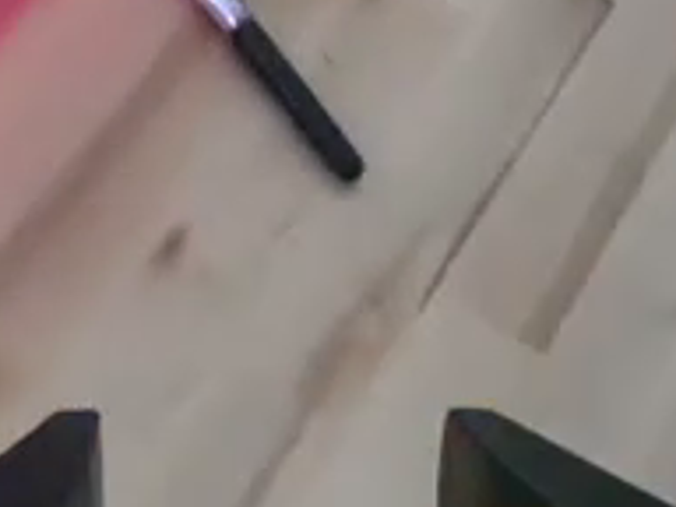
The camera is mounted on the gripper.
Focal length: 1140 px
Tell me if the surface at (582, 241) is nearer to the camera than 900 mm. Return a boolean.
Answer: true
Tell me if the surface at (177, 473) is nearer to the camera than 610 mm. Return a boolean.
Answer: true
Tell me if the surface at (501, 462) is nearer to the camera than 200 mm. Return a boolean.
Answer: true
Tell me if the surface at (543, 473) is nearer to the camera than 50 mm. Return a boolean.
Answer: false
Tell me if the surface at (448, 156) is nearer to the camera than 920 mm. Return a boolean.
Answer: true
Tell me if the surface at (322, 65) is nearer to the camera than 200 mm. Return a boolean.
Answer: false
